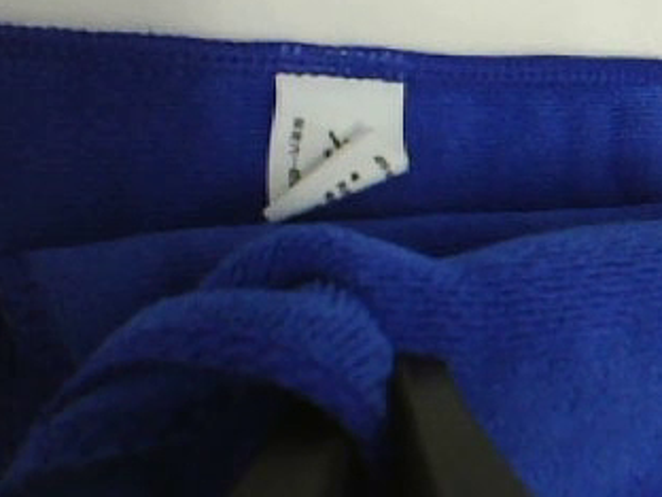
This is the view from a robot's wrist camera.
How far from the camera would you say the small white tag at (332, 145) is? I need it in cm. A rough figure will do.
19
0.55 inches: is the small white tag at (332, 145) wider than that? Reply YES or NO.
YES
